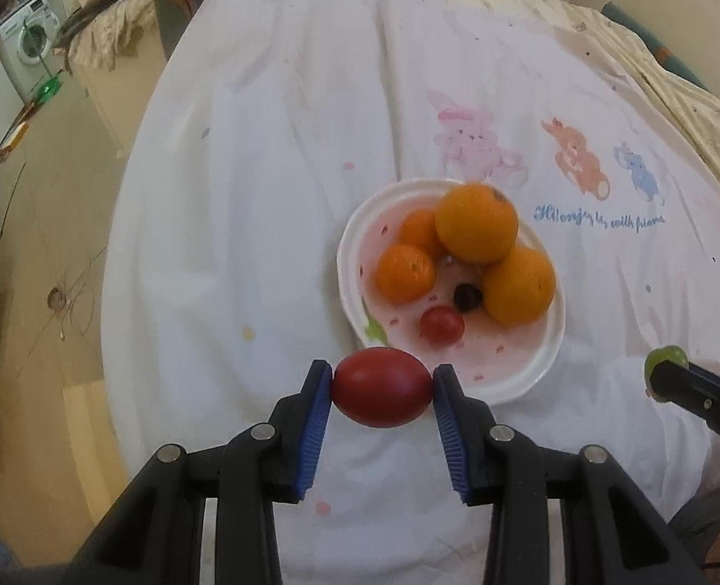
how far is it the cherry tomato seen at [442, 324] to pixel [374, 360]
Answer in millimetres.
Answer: As the crow flies, the cherry tomato seen at [442, 324] to pixel [374, 360] is 121 millimetres.
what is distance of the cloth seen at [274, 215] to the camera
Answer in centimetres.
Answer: The camera sees the cloth seen at [274, 215] at a depth of 24.7 centimetres.
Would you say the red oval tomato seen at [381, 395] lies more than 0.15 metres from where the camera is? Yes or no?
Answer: no
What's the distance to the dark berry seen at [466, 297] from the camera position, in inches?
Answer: Measured from the camera, the dark berry seen at [466, 297] is 9.6 inches away.
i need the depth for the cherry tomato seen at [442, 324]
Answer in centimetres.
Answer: From where the picture was taken, the cherry tomato seen at [442, 324] is about 22.2 centimetres away.
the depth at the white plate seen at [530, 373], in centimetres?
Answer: The distance between the lens and the white plate seen at [530, 373] is 21.7 centimetres.
